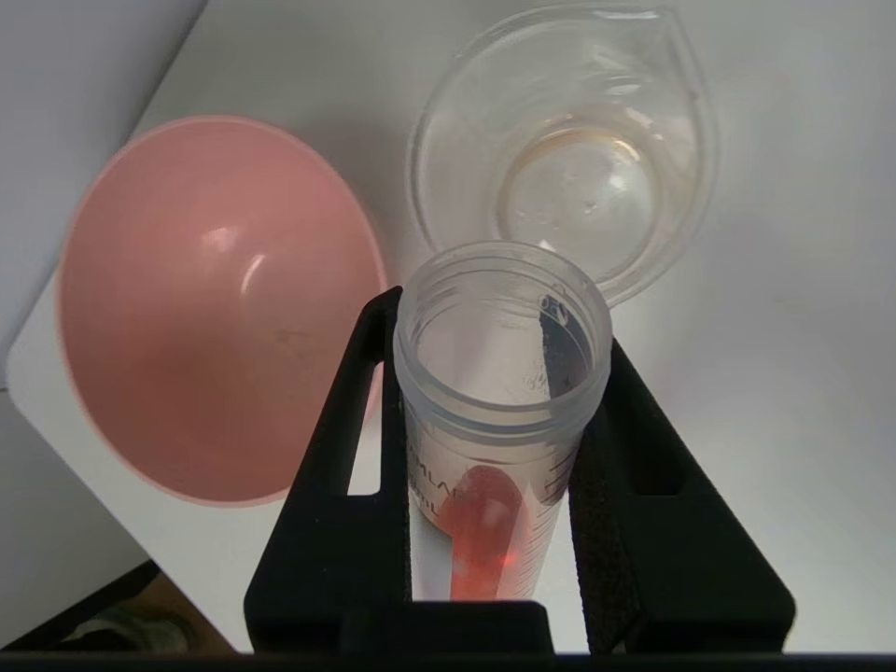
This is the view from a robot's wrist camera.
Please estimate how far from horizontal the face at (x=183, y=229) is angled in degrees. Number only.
55

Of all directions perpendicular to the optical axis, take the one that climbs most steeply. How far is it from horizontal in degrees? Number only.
16

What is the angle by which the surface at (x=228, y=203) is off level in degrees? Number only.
57

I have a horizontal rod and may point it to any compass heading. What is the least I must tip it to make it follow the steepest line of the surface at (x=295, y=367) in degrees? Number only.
10

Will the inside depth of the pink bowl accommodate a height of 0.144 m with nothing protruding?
nope

